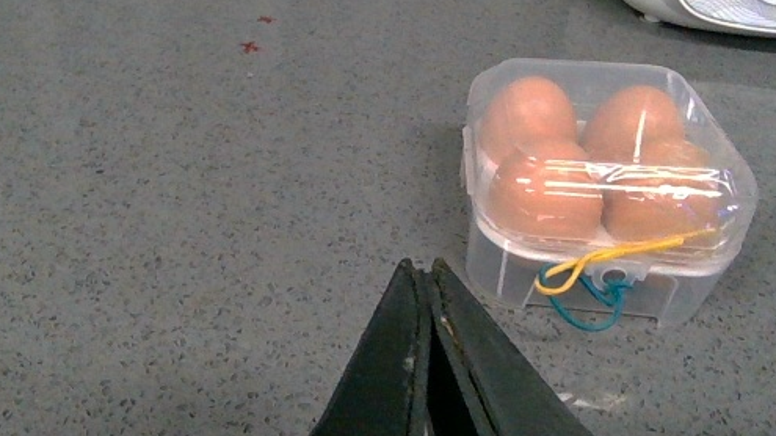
**Do you know how wide the orange-brown egg at x=662, y=196 is?**
3.6 cm

**Where along the depth axis is the box, counting from the camera?**
22.1 cm

**depth from camera for the orange-brown egg at x=662, y=196**
21.2 cm

